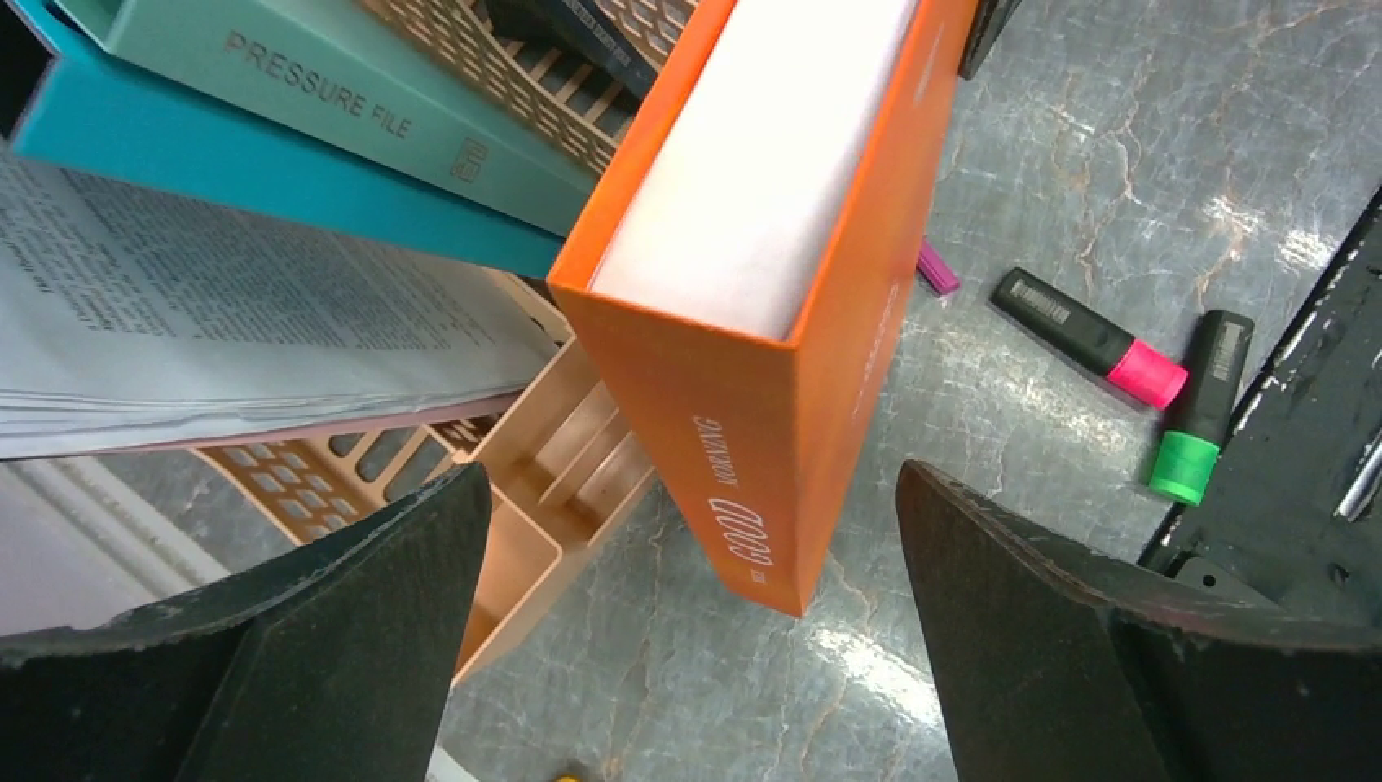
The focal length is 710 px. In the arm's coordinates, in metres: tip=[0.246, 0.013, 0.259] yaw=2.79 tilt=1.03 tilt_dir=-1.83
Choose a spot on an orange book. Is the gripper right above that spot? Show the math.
Orange book: at (740, 383)
Spot straight below the gripper: (710, 483)
Offset right in the picture ≈ 0.013 m
Offset up in the picture ≈ 0.016 m
Picture right, in the arm's axes = (cos(yaw), sin(yaw)) = (cos(2.79), sin(2.79)) = (-0.939, 0.344)
Picture up, in the arm's axes = (-sin(yaw), cos(yaw)) = (-0.344, -0.939)
Move = offset right * picture right + offset up * picture up = 0.013 * (-0.939, 0.344) + 0.016 * (-0.344, -0.939) = (-0.018, -0.011) m
Target = tip + move = (0.246, 0.013) + (-0.018, -0.011) = (0.228, 0.002) m
Length of the move = sqrt((-0.018)^2 + (-0.011)^2) = 0.021 m
Lined up (within 0.02 m)? 0.021 >= 0.02, so no
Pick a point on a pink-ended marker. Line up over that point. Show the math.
Pink-ended marker: at (947, 284)
Spot straight below the gripper: (710, 483)
Offset right in the picture ≈ 0.105 m
Offset up in the picture ≈ 0.113 m
Picture right, in the arm's axes = (cos(yaw), sin(yaw)) = (cos(2.79), sin(2.79)) = (-0.939, 0.344)
Picture up, in the arm's axes = (-sin(yaw), cos(yaw)) = (-0.344, -0.939)
Move = offset right * picture right + offset up * picture up = 0.105 * (-0.939, 0.344) + 0.113 * (-0.344, -0.939) = (-0.137, -0.070) m
Target = tip + move = (0.246, 0.013) + (-0.137, -0.070) = (0.109, -0.057) m
Length of the move = sqrt((-0.137)^2 + (-0.070)^2) = 0.154 m
Already lined up (within 0.02 m)? 0.154 >= 0.02, so no
